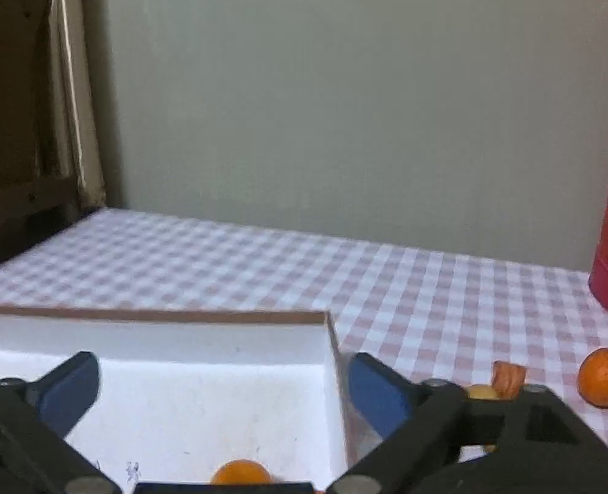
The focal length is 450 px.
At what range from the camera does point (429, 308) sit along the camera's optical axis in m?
0.397

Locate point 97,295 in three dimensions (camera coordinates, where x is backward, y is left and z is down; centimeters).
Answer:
(-41.7, 20.4, 4.9)

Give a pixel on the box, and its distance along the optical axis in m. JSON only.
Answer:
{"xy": [133, 325], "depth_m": 0.302}

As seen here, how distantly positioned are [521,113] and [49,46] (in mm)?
683

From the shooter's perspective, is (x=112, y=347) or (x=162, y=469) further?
(x=112, y=347)

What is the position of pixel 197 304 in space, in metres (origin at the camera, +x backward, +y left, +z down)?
(-0.407, 0.097, 0.053)

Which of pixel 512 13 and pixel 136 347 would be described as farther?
pixel 512 13

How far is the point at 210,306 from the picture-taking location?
40.4 centimetres

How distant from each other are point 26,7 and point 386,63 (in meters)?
0.539

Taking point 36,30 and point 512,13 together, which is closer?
point 512,13

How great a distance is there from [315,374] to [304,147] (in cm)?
33.7

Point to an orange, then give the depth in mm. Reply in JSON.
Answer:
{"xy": [241, 472], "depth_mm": 197}

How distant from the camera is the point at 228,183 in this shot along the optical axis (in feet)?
2.071

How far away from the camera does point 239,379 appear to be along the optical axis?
30.3 cm

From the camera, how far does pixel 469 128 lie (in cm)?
48.3

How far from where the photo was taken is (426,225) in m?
0.542

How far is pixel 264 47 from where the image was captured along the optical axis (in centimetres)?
54.1

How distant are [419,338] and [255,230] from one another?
0.947ft

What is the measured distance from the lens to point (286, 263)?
0.488 meters
